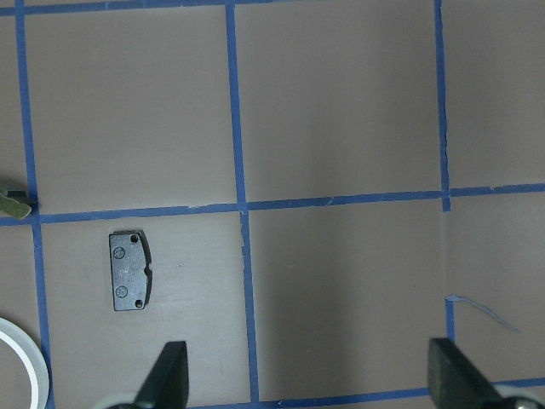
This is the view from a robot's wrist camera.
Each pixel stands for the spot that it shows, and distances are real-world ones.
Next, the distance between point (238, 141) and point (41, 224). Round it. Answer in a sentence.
The distance from point (238, 141) to point (41, 224) is 25cm.
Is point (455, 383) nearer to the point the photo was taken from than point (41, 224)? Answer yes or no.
Yes
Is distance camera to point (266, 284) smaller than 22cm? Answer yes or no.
No
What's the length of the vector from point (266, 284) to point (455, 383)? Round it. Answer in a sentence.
In the real scene, point (266, 284) and point (455, 383) are separated by 35cm, point to point.
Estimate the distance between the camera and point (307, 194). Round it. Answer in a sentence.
The camera is separated from point (307, 194) by 47cm.
